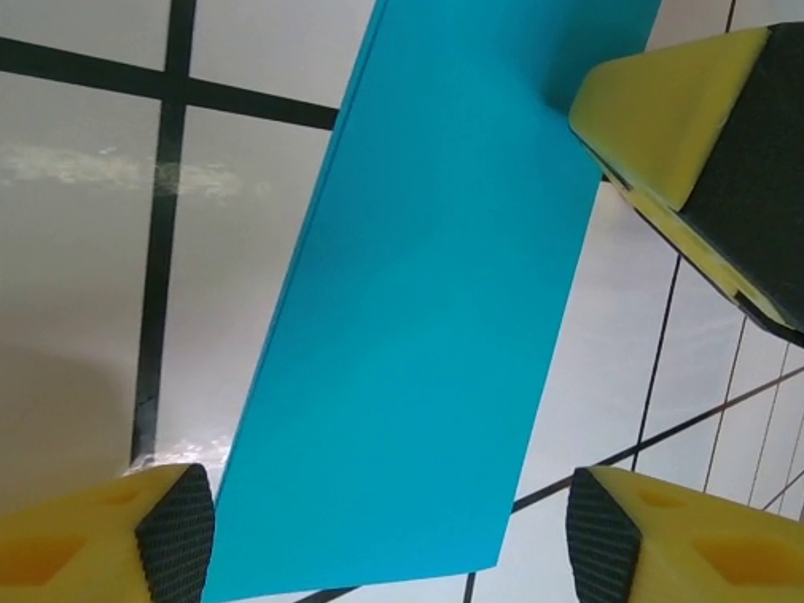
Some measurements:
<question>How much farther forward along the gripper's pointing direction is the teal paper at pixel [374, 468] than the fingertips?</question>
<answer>I'd say 4 centimetres.</answer>
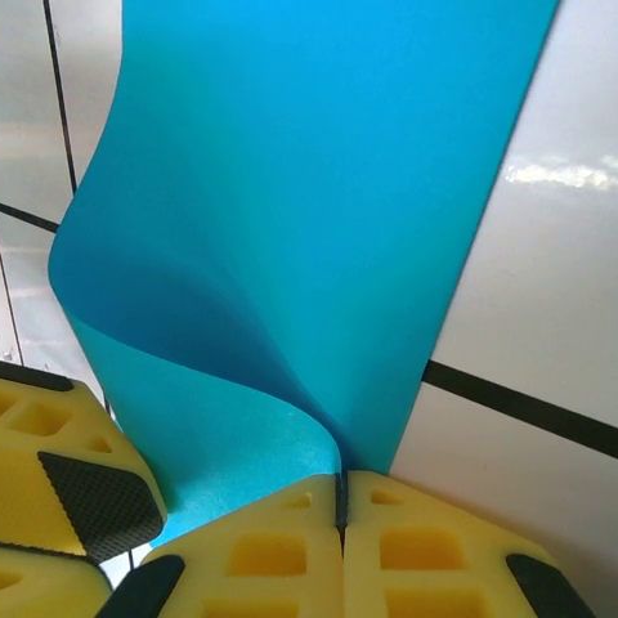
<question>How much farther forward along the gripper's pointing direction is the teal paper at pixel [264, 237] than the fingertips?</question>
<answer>I'd say 2 centimetres.</answer>
